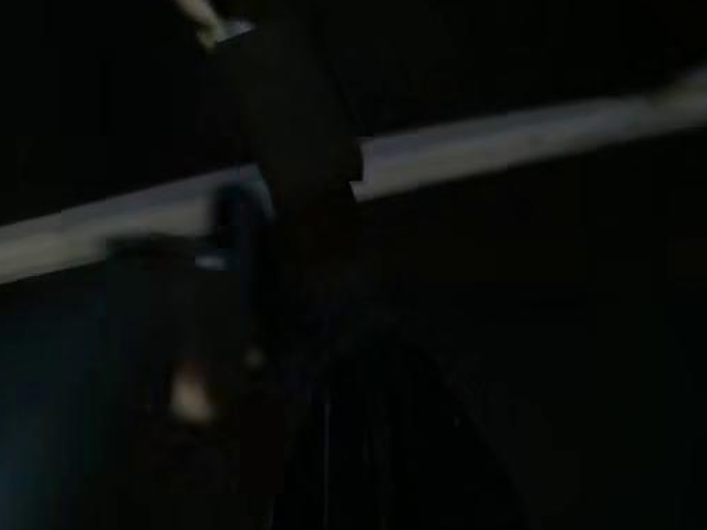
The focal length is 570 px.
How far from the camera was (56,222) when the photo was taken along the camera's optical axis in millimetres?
541

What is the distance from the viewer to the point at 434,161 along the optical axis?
0.54 meters

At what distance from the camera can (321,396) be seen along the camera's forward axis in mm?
85

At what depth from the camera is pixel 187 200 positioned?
0.53 metres

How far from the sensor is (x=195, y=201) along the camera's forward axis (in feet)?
1.73

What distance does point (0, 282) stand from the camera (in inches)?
21.29

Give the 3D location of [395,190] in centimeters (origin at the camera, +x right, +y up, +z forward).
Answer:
(4.0, 7.2, 54.8)

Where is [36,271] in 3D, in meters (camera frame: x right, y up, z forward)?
(-0.310, -0.006, 0.538)

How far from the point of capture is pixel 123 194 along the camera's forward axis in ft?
1.76

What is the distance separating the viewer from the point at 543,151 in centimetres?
54.2

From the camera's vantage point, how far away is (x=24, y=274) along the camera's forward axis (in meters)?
0.54

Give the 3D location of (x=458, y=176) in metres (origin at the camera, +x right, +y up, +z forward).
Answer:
(0.099, 0.084, 0.546)
